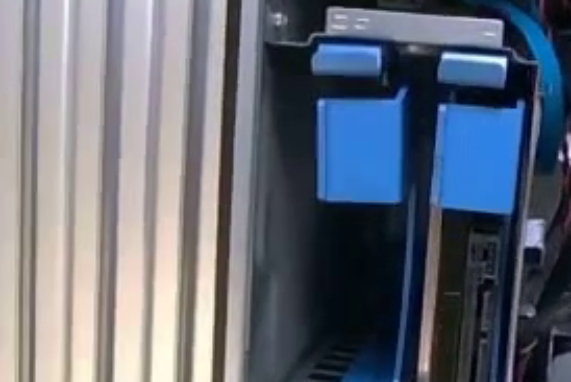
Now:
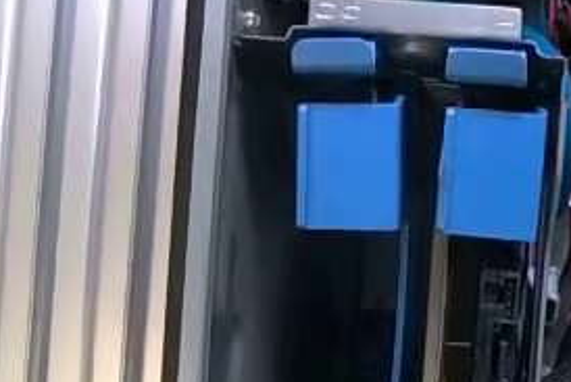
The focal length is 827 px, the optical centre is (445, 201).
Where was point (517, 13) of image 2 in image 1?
[500, 24]
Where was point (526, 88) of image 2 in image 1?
[504, 89]
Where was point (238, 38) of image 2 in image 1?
[269, 41]
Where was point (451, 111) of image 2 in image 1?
[443, 108]
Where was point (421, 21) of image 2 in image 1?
[420, 31]
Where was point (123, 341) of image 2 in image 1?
[179, 262]
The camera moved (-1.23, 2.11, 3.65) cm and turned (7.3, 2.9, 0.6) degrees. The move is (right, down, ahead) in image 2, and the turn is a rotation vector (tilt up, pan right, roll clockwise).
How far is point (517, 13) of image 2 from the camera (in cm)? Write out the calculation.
Same point in image 1: (500, 24)
Lens distortion: small
Without the rotation = (500, 24) rotated by (-7.3, -2.9, -0.6) degrees = (456, 132)
Disparity in y = 132 - 13 = 119 px
Pixels from centre = 132 - 201 = -69 px
Depth = (focal length * move down - pixels from centre * move ahead) / disparity = (827 * 2.11 - (-69) * 3.65) / 119 = (1744.97 - (-251.85)) / 119 = 1996.82 / 119 = 16.8 cm
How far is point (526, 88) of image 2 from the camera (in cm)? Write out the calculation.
Same point in image 1: (504, 89)
Lens distortion: small
Without the rotation = (504, 89) rotated by (-7.3, -2.9, -0.6) degrees = (461, 195)
Disparity in y = 195 - 88 = 107 px
Pixels from centre = 195 - 201 = -6 px
Depth = (focal length * move down - pixels from centre * move ahead) / disparity = (827 * 2.11 - (-6) * 3.65) / 107 = (1744.97 - (-21.9)) / 107 = 1766.87 / 107 = 16.5 cm
